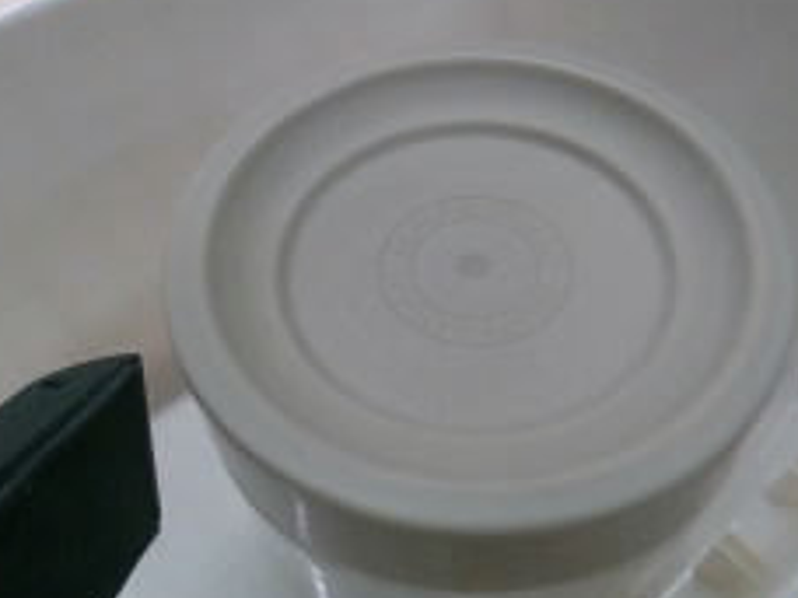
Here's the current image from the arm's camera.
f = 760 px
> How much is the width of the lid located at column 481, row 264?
2.9 in.
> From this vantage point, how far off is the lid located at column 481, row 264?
4.0 in.
